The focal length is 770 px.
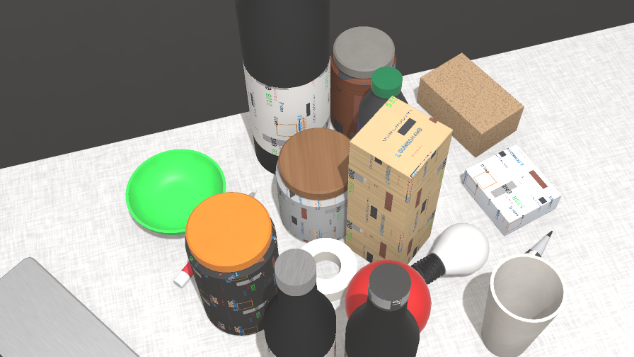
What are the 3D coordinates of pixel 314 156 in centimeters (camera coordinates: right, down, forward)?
(-0.2, -2.2, 76.4)

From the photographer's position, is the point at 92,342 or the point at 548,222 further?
the point at 548,222

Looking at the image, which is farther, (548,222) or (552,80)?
(552,80)

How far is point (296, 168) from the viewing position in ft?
2.480

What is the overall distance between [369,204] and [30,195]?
0.399 m

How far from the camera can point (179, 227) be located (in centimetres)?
83.0

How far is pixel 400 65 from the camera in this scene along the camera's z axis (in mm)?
1500

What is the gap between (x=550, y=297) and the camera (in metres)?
0.696

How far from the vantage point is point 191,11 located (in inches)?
48.83

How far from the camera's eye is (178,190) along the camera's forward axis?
858 mm

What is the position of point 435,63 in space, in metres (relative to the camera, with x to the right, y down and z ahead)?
(0.236, -0.229, 1.526)

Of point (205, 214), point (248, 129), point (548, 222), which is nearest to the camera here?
point (205, 214)

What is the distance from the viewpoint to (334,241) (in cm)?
80.2

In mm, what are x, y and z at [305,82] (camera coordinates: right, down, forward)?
(-11, -93, 743)

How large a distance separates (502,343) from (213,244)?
0.287 metres

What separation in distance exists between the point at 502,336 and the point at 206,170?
36.7cm

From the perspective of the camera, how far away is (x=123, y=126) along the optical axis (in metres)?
1.416

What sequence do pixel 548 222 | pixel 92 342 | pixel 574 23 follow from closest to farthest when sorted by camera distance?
pixel 92 342 < pixel 548 222 < pixel 574 23

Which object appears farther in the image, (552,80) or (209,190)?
(552,80)

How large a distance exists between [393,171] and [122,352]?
12.70 inches

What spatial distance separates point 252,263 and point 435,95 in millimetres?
344

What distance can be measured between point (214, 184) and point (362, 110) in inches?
7.56

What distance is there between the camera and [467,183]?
850 millimetres
